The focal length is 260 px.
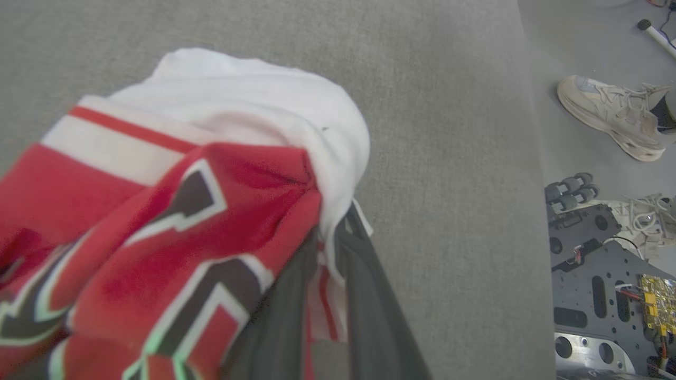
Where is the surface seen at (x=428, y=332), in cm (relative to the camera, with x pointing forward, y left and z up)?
(13.2, -4.8, -7.9)

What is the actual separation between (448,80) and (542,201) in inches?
4.45

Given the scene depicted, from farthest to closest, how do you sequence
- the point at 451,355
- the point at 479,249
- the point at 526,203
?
the point at 526,203 → the point at 479,249 → the point at 451,355

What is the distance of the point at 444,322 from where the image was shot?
136mm

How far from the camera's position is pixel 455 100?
0.633ft

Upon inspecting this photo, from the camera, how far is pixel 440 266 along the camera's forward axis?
0.146 m

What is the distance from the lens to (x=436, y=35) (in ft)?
0.694

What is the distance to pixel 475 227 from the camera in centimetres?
16.0

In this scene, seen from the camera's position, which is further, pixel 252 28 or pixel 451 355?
pixel 252 28

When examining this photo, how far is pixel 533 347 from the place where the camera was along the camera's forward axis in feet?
0.475

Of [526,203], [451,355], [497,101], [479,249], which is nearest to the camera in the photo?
[451,355]

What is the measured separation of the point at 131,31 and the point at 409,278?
229 mm

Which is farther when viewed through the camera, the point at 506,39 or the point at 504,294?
the point at 506,39

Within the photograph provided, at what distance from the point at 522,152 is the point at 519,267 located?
0.284ft

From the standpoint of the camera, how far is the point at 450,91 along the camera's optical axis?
0.194 meters

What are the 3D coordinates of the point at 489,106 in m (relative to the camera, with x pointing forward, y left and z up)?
(0.199, -0.119, 0.059)

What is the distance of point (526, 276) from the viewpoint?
0.519 ft

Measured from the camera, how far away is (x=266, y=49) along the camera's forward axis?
0.559 ft

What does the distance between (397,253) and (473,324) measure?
0.058 metres

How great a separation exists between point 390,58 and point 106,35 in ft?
0.625

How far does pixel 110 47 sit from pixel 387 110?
7.09 inches

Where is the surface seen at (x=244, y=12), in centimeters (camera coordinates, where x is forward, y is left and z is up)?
(18.0, 6.5, 12.0)
